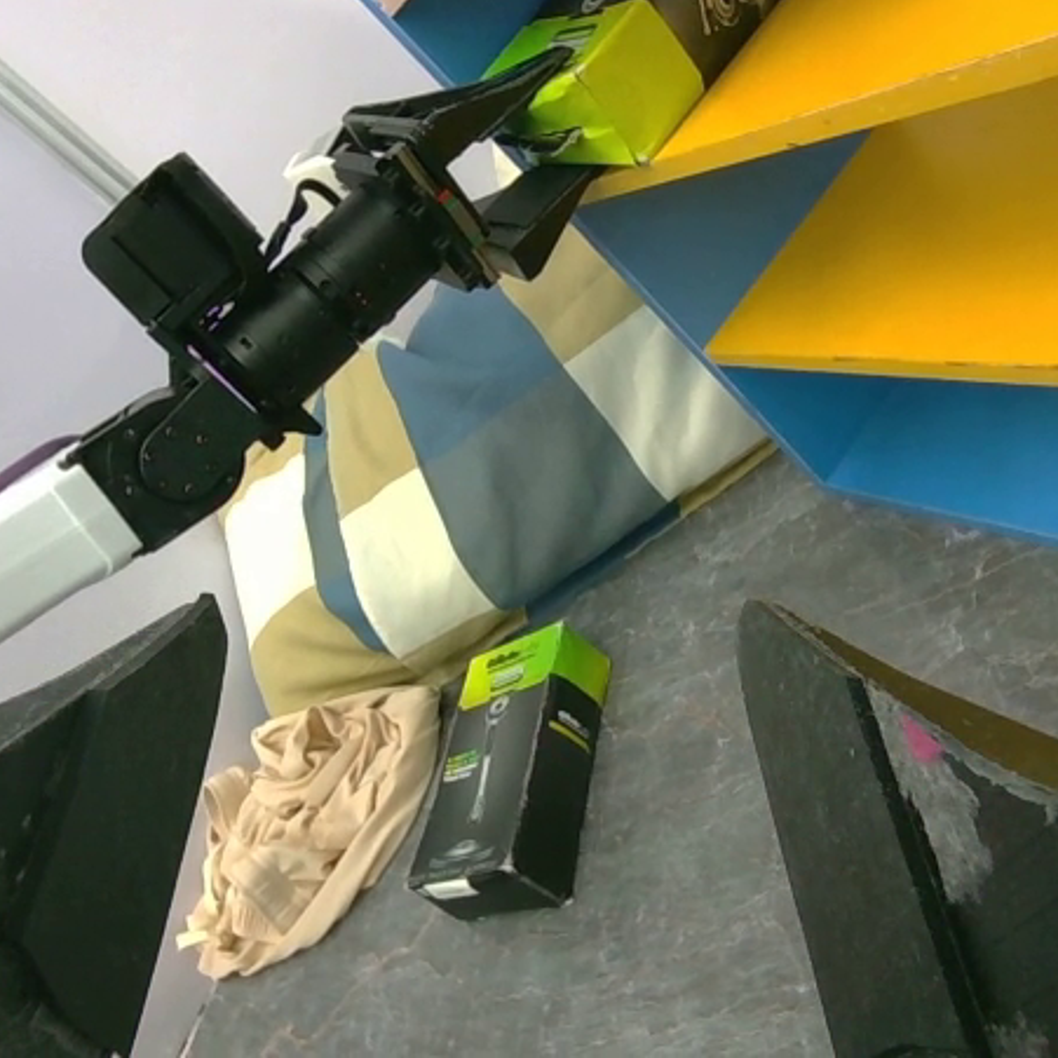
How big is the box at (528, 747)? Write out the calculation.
Real size ≈ 19.6 cm
Endpoints: (482, 916), (563, 624)
Size in pixels = √((563 − 482)² + (916 − 624)²) = 303 px
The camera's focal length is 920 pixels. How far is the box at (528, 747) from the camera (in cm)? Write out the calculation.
Depth = focal length × real size ÷ size in pixels = 920 × 19.6 ÷ 303 = 59.5 cm
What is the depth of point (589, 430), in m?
0.675
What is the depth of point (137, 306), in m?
0.404
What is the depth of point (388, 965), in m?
0.638
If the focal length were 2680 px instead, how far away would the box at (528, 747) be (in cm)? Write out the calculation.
Depth = focal length × real size ÷ size in pixels = 2680 × 19.6 ÷ 303 = 173.4 cm
